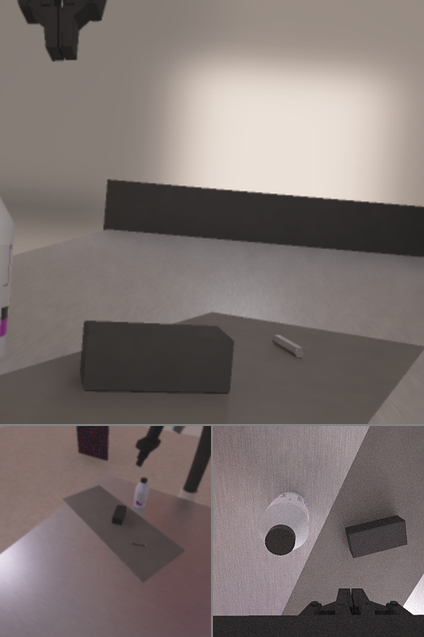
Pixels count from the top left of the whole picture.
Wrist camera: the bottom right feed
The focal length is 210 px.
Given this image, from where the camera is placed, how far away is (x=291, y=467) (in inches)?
13.09

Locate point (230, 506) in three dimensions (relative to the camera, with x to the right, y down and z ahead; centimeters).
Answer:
(-13.5, -3.9, 34.8)

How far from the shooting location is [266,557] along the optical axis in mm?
379

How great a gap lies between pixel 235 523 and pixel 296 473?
125 millimetres

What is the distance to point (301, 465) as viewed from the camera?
13.06 inches

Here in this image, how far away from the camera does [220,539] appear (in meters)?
0.365

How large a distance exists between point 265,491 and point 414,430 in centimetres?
25.3

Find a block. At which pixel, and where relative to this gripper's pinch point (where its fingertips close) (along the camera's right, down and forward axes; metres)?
(376, 536), offset (0.071, -0.045, 0.182)

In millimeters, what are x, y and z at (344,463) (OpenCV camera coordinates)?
(40, -108, 333)

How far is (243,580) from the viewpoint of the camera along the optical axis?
1.286ft

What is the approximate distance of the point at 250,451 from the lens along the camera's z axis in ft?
1.059

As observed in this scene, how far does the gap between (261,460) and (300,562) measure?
0.179 meters

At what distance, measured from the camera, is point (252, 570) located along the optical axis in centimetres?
38.6

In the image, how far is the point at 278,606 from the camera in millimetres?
414

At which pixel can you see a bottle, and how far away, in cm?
[284, 524], 23.6 cm

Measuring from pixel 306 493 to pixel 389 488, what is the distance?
139mm
